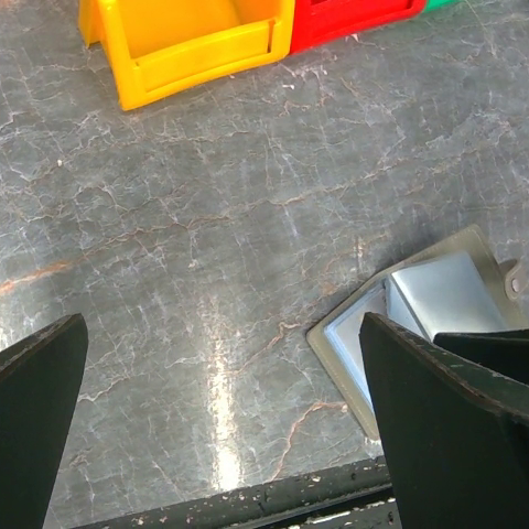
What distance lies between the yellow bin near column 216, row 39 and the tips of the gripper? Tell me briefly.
Around 20.3 centimeters, I'd say.
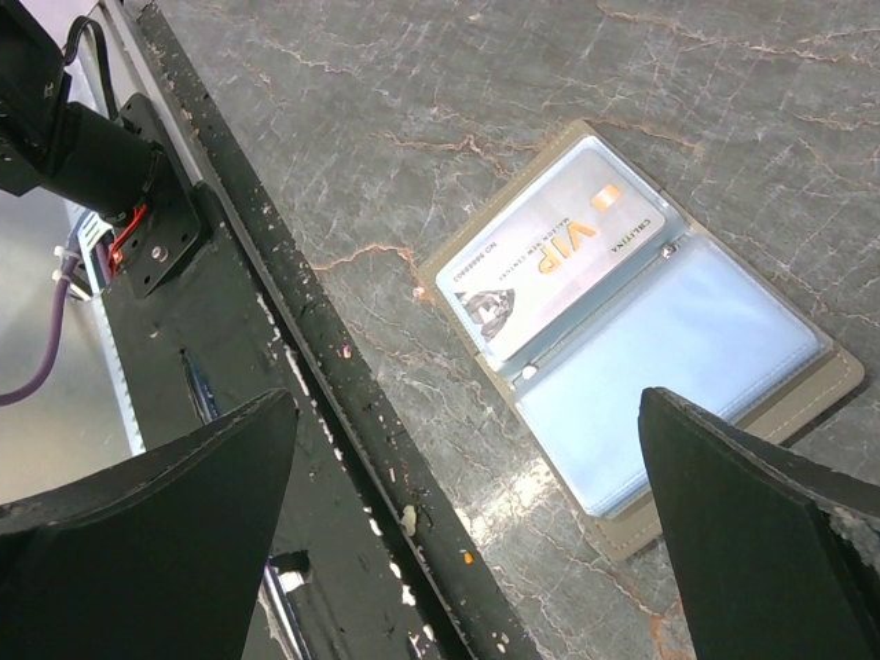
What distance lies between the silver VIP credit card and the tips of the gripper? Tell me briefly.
Around 12.2 centimeters, I'd say.
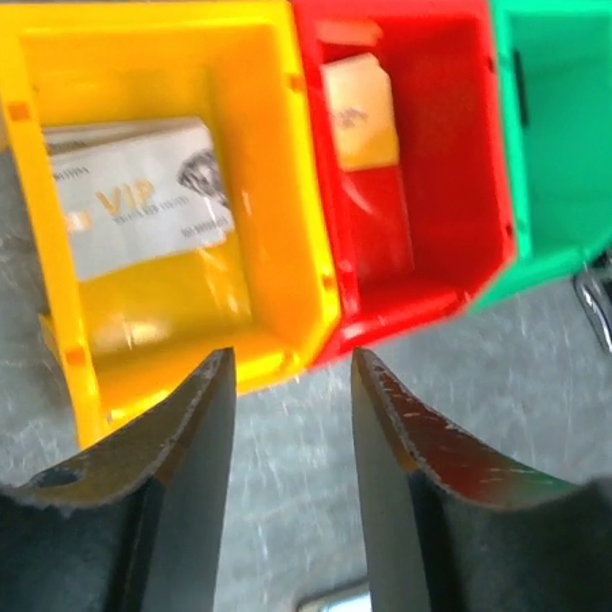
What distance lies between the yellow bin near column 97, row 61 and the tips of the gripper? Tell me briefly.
Around 17.9 centimeters, I'd say.
